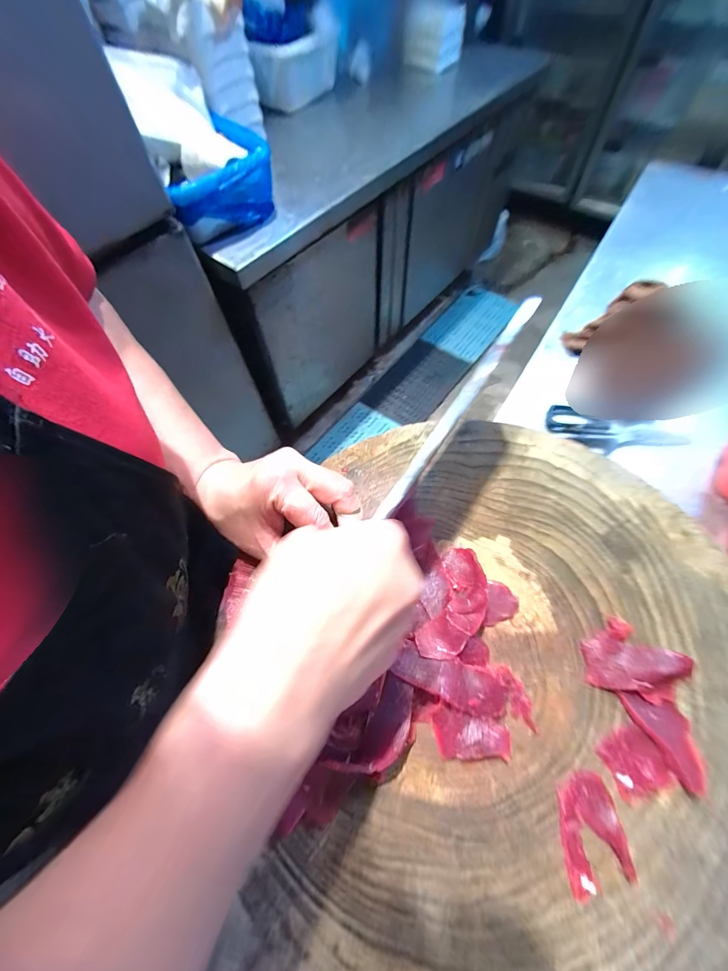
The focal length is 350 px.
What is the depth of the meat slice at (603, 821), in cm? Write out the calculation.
Edges: (565, 779), (596, 894)
Real span ≈ 7.1 cm
Apparent span = √((596 − 565)² + (894 − 779)²) = 119 px
Depth = focal length × real span / apparent span = 350 × 7.1 / 119 = 20.9 cm
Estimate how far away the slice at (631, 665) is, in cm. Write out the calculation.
Edges: (581, 643), (672, 693)
Real span ≈ 7.1 cm
Apparent span = √((672 − 581)² + (693 − 643)²) = 104 px
Depth = focal length × real span / apparent span = 350 × 7.1 / 104 = 23.9 cm
